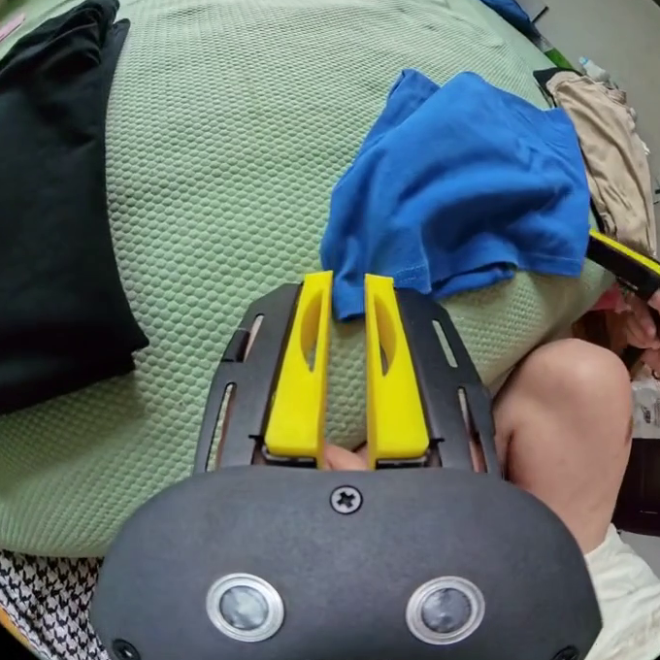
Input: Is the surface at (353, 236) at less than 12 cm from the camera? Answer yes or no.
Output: No
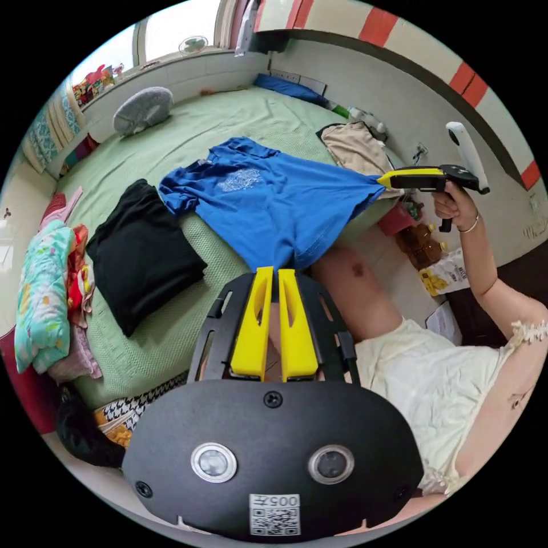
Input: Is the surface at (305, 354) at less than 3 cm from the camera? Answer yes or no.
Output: No
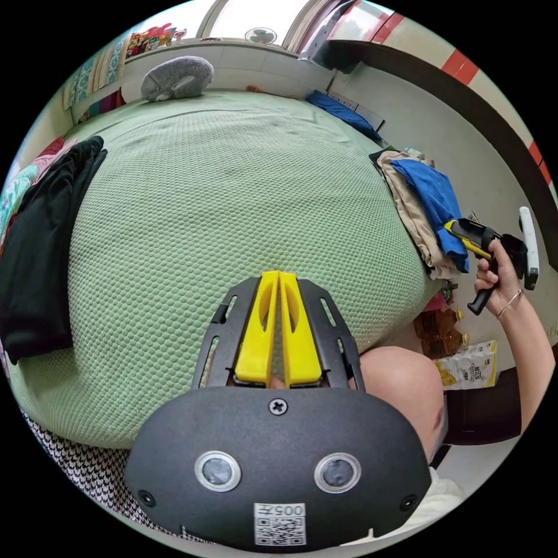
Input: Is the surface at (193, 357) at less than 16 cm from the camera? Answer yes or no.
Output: Yes
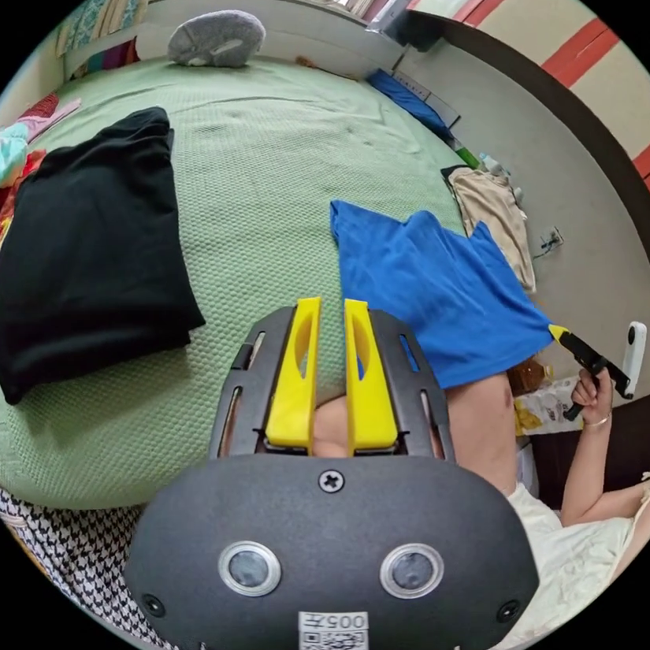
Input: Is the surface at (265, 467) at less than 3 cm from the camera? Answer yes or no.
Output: No
